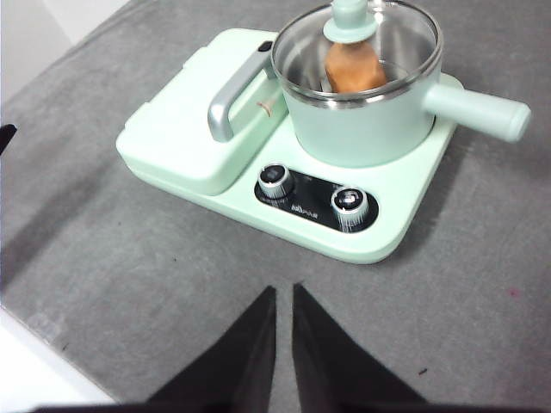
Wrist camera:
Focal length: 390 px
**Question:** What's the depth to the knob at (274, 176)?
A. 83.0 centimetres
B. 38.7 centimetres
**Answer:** B.

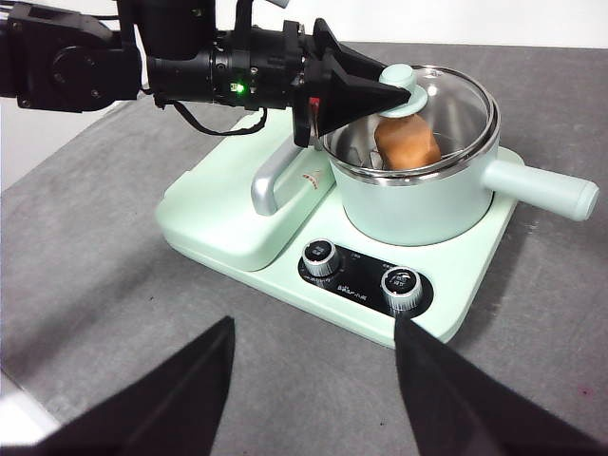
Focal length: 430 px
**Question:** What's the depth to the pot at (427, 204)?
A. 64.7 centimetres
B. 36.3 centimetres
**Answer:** B.

